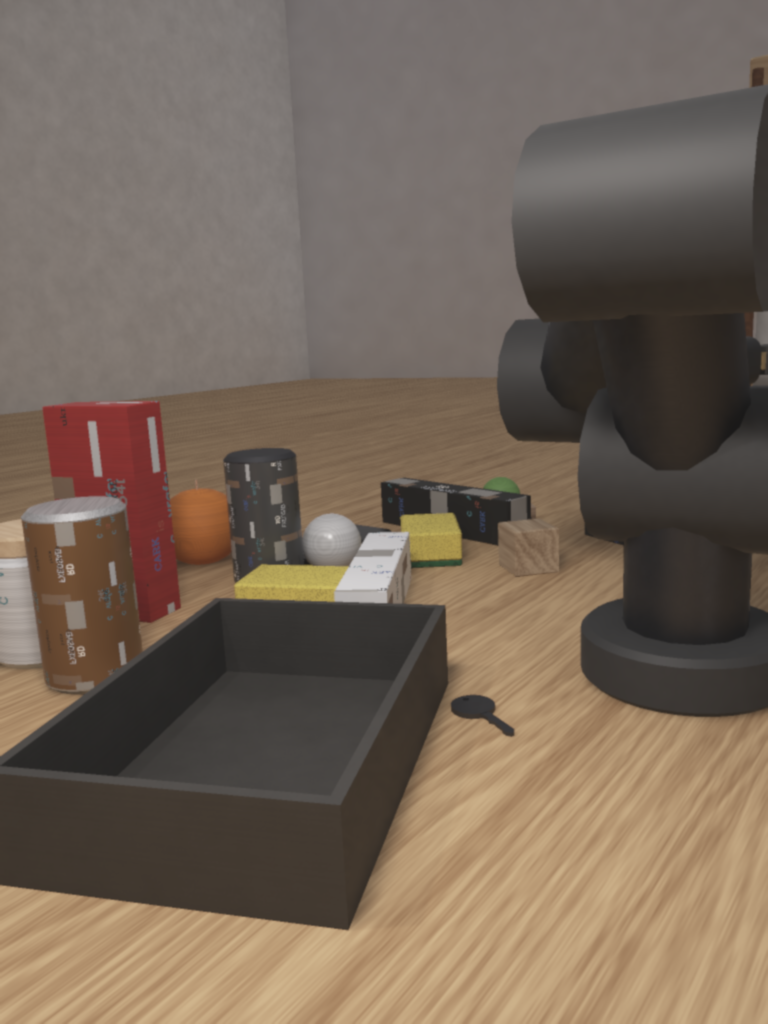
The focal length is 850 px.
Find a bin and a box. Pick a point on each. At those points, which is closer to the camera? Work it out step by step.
Bin: pixel (239, 729), depth ≈ 49.2 cm
Box: pixel (126, 472), depth ≈ 66.9 cm
Compare the depths: 49.2 < 66.9
Answer: bin
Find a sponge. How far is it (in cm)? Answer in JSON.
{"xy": [433, 540], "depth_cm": 80.7}
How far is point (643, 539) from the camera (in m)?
0.505
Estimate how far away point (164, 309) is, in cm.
346.2
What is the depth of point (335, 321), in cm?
406.3
